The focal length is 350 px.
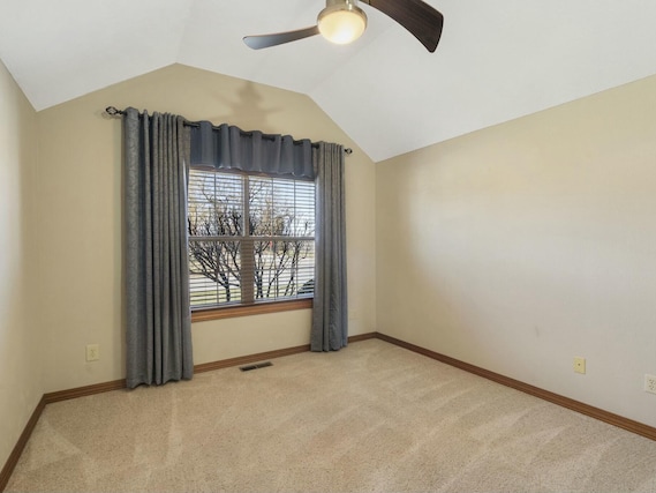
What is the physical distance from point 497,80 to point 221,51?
2.12 m

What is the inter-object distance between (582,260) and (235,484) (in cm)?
249

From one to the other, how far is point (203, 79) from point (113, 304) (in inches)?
80.8

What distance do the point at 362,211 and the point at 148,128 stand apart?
7.52 ft

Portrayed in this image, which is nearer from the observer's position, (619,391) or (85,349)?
(619,391)

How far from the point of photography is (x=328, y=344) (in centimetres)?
364

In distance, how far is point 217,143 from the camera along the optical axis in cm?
314

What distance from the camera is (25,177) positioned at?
7.47ft

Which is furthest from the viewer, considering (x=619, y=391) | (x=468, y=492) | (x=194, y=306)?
(x=194, y=306)

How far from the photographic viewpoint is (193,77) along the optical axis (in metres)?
3.07

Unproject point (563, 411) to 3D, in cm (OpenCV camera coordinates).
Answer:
(161, 112, 237)

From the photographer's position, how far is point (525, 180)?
2657 millimetres

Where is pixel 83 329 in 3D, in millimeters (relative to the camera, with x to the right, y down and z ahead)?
(-1862, 633, 2689)

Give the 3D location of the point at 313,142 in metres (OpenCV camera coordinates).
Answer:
(-0.15, -1.09, 3.66)

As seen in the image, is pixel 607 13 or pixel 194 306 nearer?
pixel 607 13

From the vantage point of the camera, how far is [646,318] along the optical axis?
2.07m

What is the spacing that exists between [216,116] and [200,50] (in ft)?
1.79

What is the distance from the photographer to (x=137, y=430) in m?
2.18

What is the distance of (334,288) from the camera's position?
145 inches

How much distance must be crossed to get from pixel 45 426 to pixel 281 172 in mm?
2603

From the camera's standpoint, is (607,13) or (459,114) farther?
(459,114)

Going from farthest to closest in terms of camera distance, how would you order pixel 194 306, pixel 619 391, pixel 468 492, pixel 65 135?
1. pixel 194 306
2. pixel 65 135
3. pixel 619 391
4. pixel 468 492

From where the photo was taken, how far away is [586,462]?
5.98 feet
